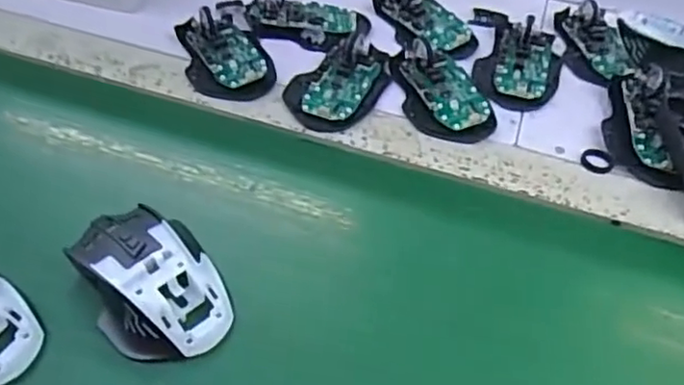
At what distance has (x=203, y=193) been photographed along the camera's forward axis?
450 mm

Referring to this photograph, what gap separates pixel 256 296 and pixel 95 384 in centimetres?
10.4

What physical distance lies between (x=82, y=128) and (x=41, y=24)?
16.0cm

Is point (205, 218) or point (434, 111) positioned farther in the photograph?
point (434, 111)

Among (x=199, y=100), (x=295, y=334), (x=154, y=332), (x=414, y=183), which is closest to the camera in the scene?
(x=154, y=332)

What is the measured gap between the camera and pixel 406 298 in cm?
44.1

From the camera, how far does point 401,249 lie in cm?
44.6

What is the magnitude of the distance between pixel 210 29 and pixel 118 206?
0.212 metres

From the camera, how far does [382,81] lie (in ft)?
1.826

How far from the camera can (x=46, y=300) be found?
377 millimetres

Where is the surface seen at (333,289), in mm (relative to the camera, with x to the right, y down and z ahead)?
(-6, 64, 421)

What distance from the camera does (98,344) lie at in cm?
36.8

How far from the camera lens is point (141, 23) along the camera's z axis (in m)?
0.587

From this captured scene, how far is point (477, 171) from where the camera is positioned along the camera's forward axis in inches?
19.30

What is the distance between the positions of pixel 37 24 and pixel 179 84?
0.159 metres

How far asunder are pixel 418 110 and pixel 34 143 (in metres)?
0.302

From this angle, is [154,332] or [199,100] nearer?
[154,332]

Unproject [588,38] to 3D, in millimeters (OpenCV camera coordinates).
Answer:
(237, -147, 612)

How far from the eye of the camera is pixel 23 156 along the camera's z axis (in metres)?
0.461

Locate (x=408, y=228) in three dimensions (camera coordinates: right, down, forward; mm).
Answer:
(47, 26, 453)

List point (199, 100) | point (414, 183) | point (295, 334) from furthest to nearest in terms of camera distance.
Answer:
point (199, 100), point (414, 183), point (295, 334)

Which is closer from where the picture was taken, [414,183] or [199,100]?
[414,183]

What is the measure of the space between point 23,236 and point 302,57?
27.9 centimetres
